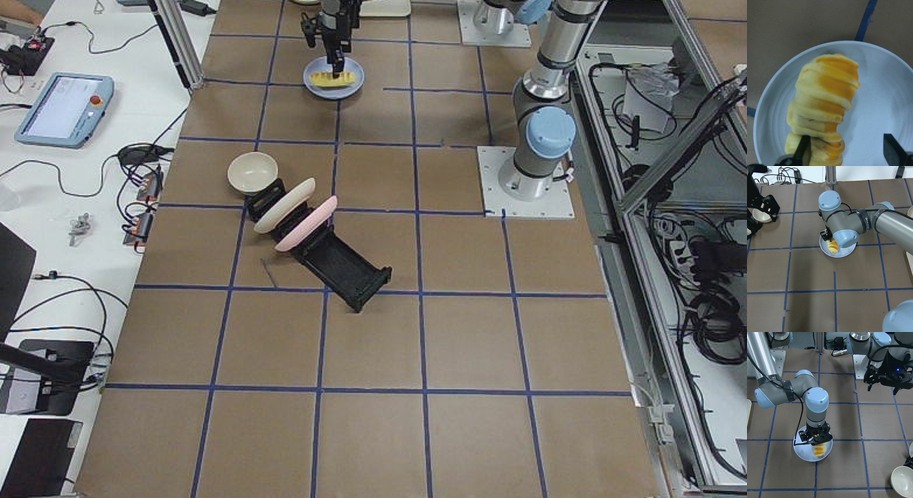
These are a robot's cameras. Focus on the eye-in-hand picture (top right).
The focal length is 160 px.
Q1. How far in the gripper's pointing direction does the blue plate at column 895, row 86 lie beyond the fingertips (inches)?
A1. 1.6 inches

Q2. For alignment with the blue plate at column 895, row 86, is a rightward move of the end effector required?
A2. yes

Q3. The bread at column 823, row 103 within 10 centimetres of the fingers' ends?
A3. yes

